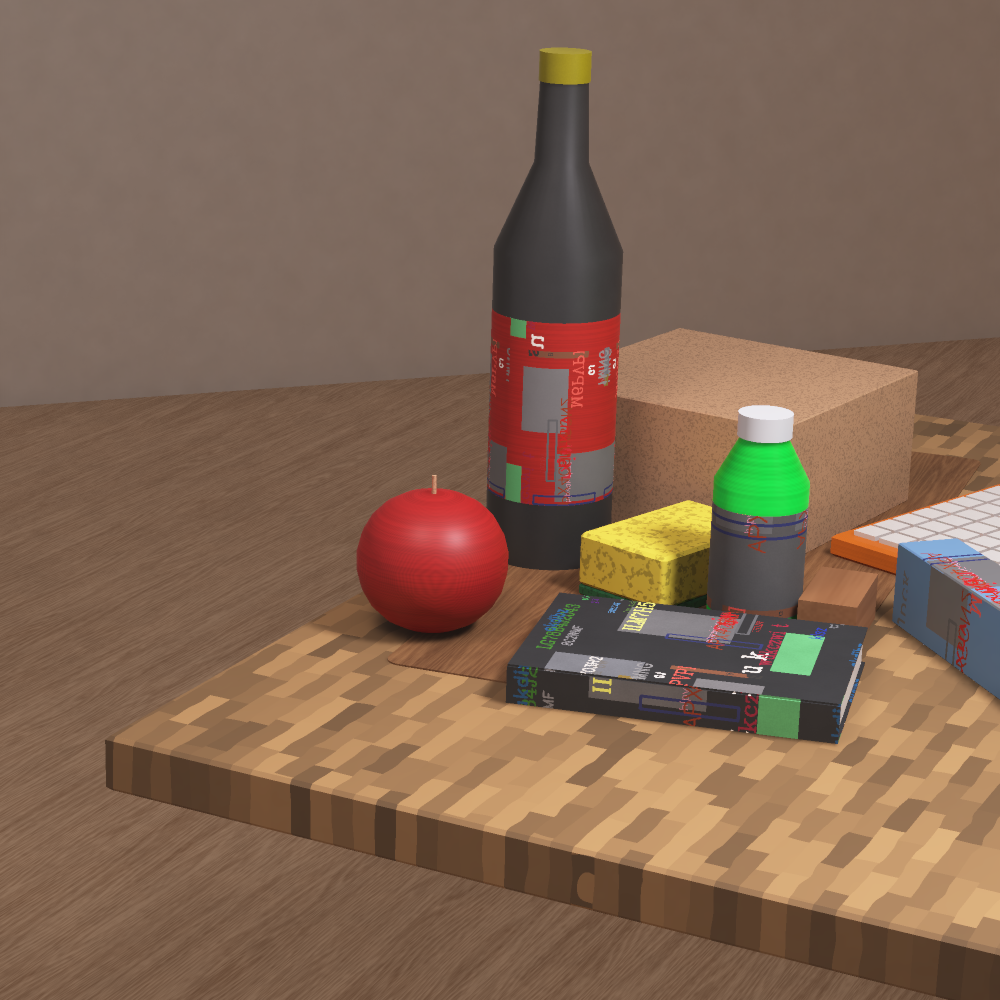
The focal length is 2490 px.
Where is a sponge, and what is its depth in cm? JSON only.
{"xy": [650, 557], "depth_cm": 139.3}
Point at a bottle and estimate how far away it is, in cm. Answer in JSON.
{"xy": [555, 337], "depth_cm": 143.4}
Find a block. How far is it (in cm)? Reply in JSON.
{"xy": [840, 597], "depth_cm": 136.4}
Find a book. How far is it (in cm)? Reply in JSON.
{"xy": [690, 667], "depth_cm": 127.1}
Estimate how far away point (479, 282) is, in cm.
502.9
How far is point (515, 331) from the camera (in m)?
1.44
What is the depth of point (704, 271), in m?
5.21
